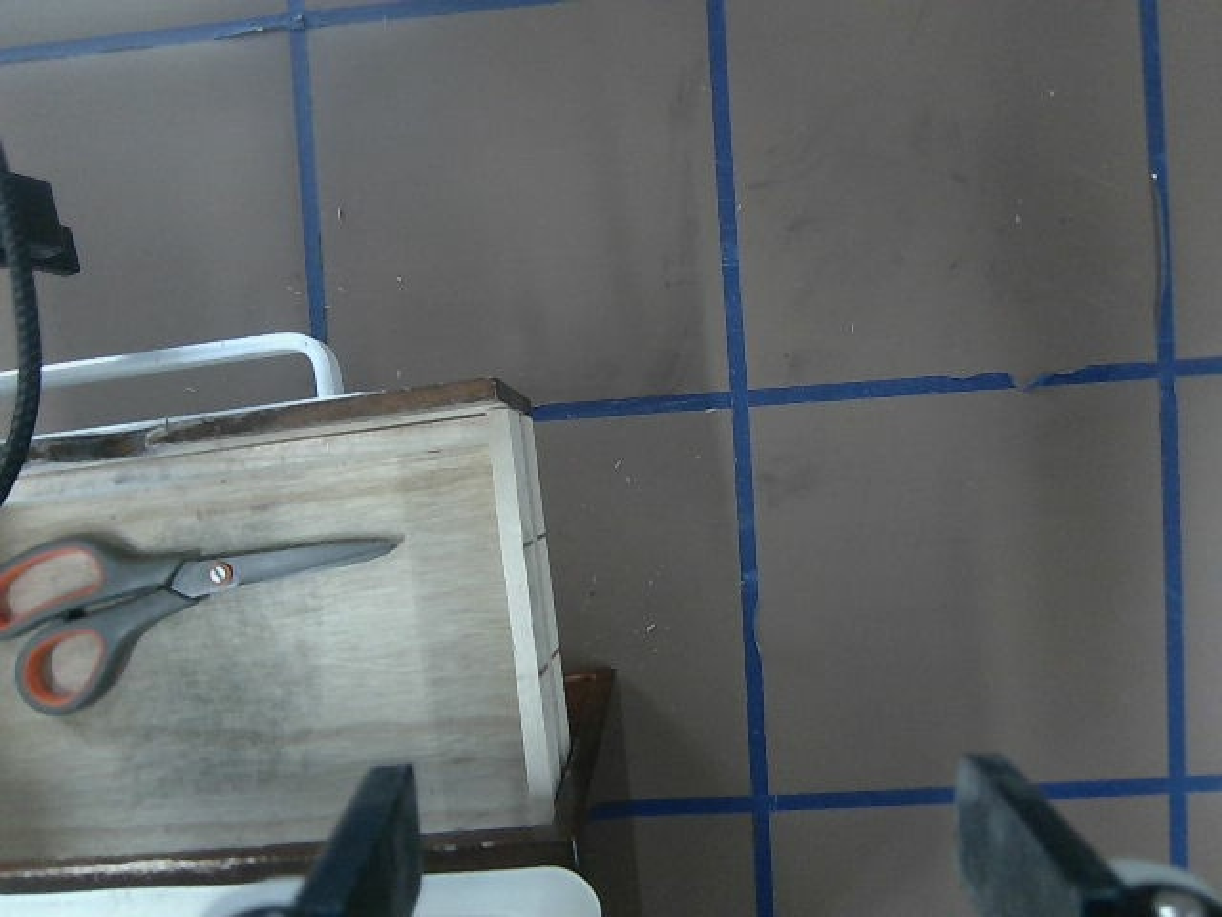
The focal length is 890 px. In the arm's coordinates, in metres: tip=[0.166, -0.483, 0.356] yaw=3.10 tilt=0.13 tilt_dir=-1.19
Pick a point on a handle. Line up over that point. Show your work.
Handle: at (65, 574)
Spot straight below the gripper: (675, 569)
Offset right in the picture ≈ -0.284 m
Offset up in the picture ≈ 0.014 m
Picture right, in the arm's axes = (cos(yaw), sin(yaw)) = (cos(3.10), sin(3.10)) = (-0.999, 0.042)
Picture up, in the arm's axes = (-sin(yaw), cos(yaw)) = (-0.042, -0.999)
Move = offset right × picture right + offset up × picture up = -0.284 × (-0.999, 0.042) + 0.014 × (-0.042, -0.999) = (0.283, -0.026) m
Target = tip + move = (0.166, -0.483) + (0.283, -0.026) = (0.449, -0.509) m
Distance to move = √(0.283² + (-0.026)²) = 0.284 m
Lined up before the move (within 0.02 m)? 0.284 ≥ 0.02, so no
